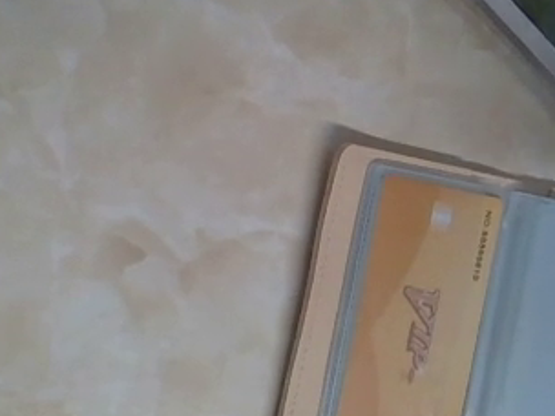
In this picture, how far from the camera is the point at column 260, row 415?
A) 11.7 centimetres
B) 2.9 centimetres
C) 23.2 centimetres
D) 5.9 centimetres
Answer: C)
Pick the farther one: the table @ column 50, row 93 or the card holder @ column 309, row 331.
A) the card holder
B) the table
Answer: A)
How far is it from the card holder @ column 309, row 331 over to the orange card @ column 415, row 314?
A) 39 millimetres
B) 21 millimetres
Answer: A)
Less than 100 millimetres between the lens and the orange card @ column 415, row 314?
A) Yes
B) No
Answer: B)
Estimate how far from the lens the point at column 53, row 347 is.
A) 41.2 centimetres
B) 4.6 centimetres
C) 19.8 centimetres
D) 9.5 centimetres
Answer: C)
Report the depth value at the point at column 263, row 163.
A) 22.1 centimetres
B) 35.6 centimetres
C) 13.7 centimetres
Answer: A)
